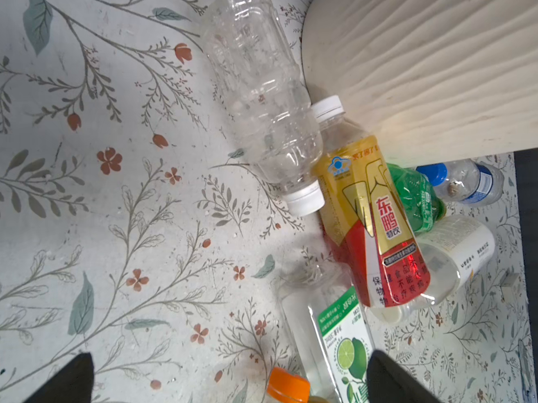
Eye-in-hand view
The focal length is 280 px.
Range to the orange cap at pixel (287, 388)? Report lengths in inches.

Roughly 7.8 inches.

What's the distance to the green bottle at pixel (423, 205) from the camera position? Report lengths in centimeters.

Maybe 32.2 centimeters.

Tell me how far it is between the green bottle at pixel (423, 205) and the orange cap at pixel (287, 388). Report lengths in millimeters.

Somewhere around 255 millimeters.

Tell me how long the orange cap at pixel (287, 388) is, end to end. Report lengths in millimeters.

Approximately 30 millimeters.

